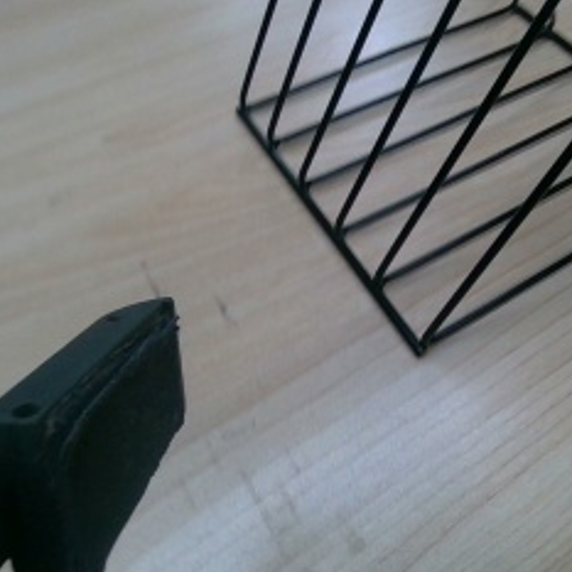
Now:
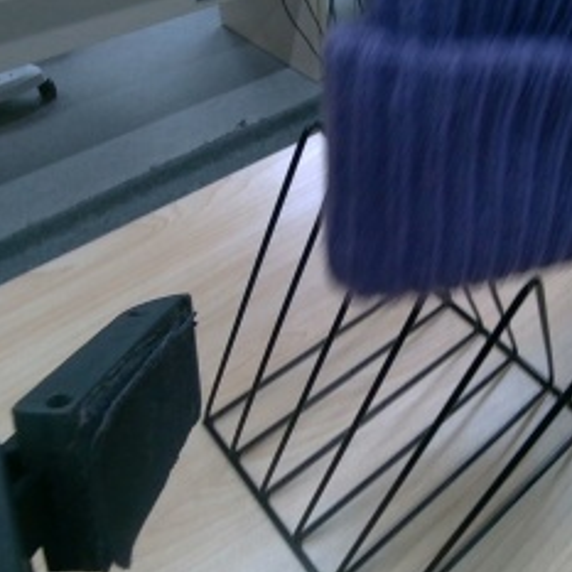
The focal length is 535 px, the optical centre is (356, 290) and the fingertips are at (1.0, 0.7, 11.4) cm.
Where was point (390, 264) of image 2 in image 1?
out of view
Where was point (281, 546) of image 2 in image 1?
[317, 238]
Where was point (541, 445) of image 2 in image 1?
out of view
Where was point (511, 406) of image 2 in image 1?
out of view
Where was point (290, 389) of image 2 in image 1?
[318, 100]
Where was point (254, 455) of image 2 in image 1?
[289, 148]
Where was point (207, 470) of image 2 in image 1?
[238, 156]
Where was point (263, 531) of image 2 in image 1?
[298, 222]
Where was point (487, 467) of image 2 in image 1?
out of view
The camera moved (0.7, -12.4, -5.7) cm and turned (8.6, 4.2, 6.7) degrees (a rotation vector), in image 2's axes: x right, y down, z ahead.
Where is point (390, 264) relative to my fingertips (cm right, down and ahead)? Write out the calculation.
Same point in image 1: out of view, so can't triangulate
Depth ≈ 12.4 cm
Right of the camera = (x − centre x) × depth ÷ focal length = (390 − 356) × 12.4 ÷ 535 = 0.8 cm
Down from the camera = (y − centre y) × depth ÷ focal length = (264 − 290) × 12.4 ÷ 535 = -0.6 cm
From the fingertips = (right, down, depth) − fingertips = (0.8, -0.6, 12.4) − (1.0, 0.7, 11.4) = (-0.2, -1.3, 1.0) cm
Would the fingertips close on that exact spot? maybe
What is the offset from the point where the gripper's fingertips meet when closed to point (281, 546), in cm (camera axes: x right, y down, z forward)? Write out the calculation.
Same point in image 1: (317, 238)
Lens distortion: small
With the camera's turn undone = (317, 238) rotated by (-8.6, -4.2, -6.7) degrees = (276, 325)
Disparity in y = 325 − 546 = -221 px
Pixels from centre = 325 − 290 = 35 px
Depth = (focal length × move down − pixels from centre × move ahead) ÷ disparity = (535 × (-12.4) − 35 × (-5.7)) ÷ (-221) = (-6634 − (-199.5)) ÷ (-221) = -6434.5 ÷ (-221) = 29.1 cm
Right of the camera = (x − centre x) × depth ÷ focal length = (281 − 356) × 29.1 ÷ 535 = -4.1 cm
Down from the camera = (y − centre y) × depth ÷ focal length = (546 − 290) × 29.1 ÷ 535 = 13.9 cm
From the fingertips = (right, down, depth) − fingertips = (-4.1, 13.9, 29.1) − (1.0, 0.7, 11.4) = (-5.1, 13.2, 17.7) cm
Would the fingertips close on that exact spot? no
